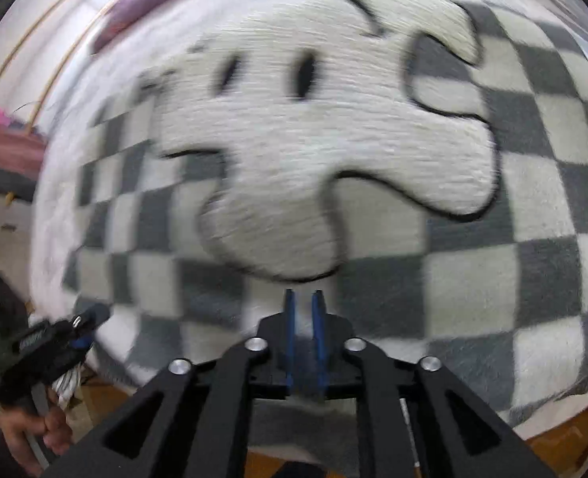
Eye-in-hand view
Question: Estimate the camera's range to pixel <442, 330>.
[A] 19.6 centimetres [B] 5.8 centimetres [C] 10.7 centimetres
Answer: C

Question: Depth to pixel <447, 262>, please.
[A] 11.0 centimetres [B] 7.2 centimetres
Answer: A

Question: the depth at pixel <400, 306>?
[A] 11.7 centimetres [B] 7.9 centimetres
Answer: A

Question: Distance from camera: which is greater, pixel <431, 363> or pixel <348, 250>?
[A] pixel <348, 250> [B] pixel <431, 363>
Answer: A

